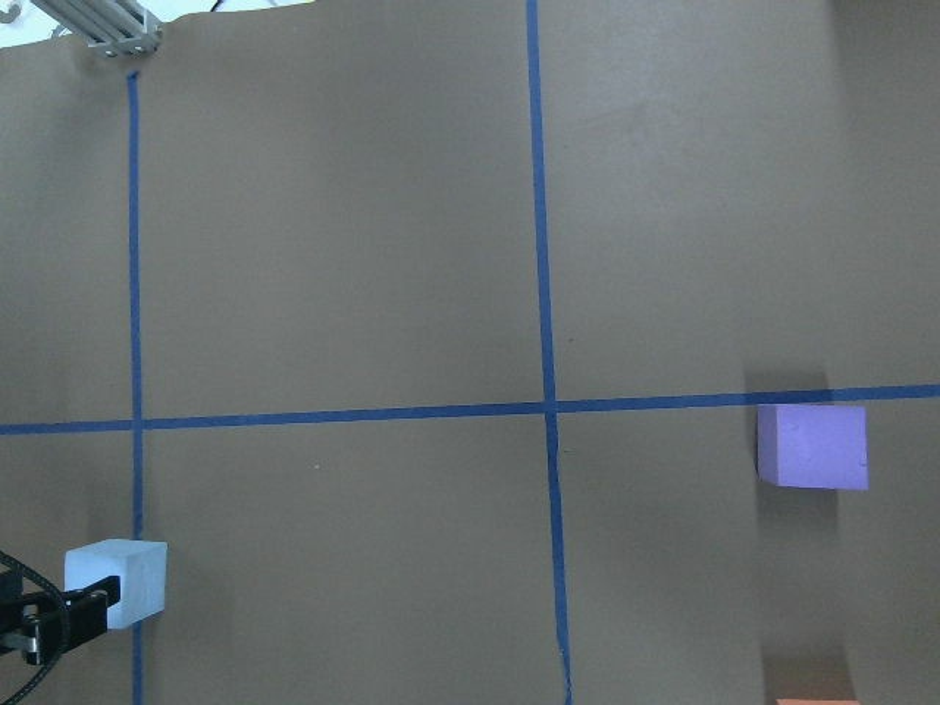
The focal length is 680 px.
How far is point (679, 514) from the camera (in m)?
0.559
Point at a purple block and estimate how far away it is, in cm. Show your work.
Location: (811, 447)
Opposite edges: (812, 406), (812, 486)
Apparent size = 486 − 406 = 80 px
True size ≈ 5.8 cm
Distance from the camera = focal length × true size ÷ apparent size = 680 × 5.8 ÷ 80 = 49.3 cm
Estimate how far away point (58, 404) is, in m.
0.661
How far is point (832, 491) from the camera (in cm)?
54.1
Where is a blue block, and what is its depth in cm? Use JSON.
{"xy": [138, 561], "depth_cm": 59.3}
